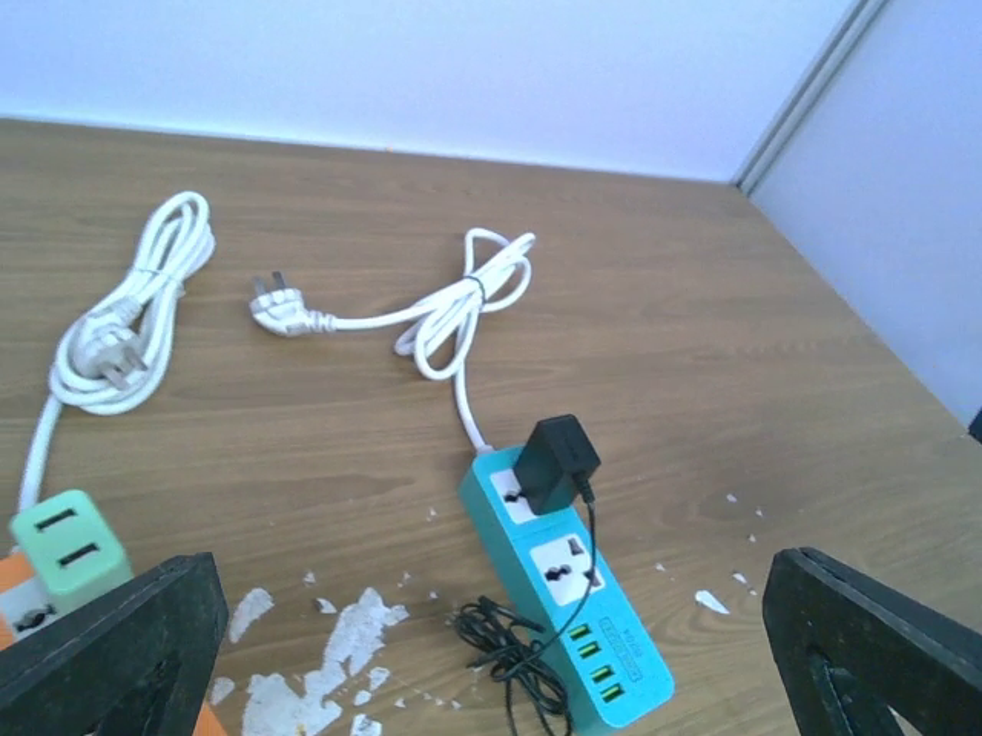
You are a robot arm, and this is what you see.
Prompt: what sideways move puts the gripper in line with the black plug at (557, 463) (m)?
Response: 0.035 right

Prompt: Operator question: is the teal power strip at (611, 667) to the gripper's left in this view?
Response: no

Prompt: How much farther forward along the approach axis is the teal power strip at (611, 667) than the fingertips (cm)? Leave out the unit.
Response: 13.6

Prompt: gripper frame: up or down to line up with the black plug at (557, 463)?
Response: down

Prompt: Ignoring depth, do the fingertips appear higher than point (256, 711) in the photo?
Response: yes

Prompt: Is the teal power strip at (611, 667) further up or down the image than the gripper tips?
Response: down

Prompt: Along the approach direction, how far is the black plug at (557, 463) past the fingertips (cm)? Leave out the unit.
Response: 19.4

